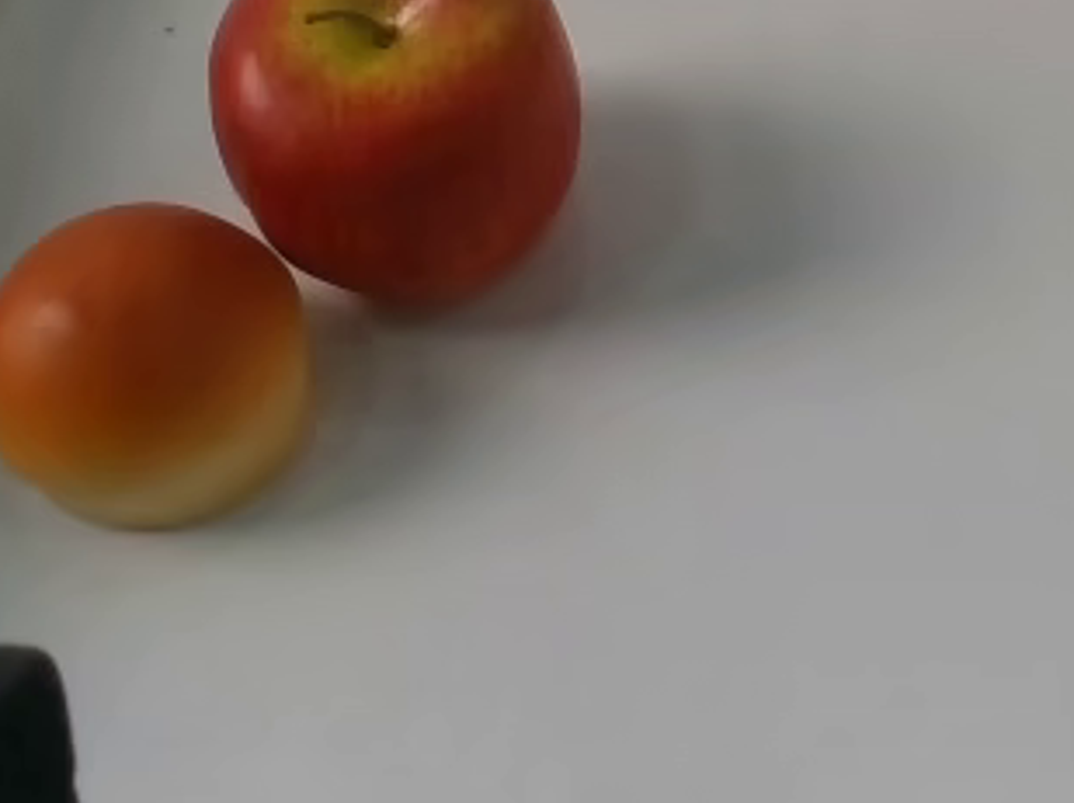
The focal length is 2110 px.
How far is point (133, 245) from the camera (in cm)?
42.4
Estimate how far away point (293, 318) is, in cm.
44.5
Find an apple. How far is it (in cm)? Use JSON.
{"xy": [394, 99], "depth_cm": 43.6}
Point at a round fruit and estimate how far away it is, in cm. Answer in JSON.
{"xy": [144, 363], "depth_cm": 41.6}
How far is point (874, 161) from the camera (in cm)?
50.2
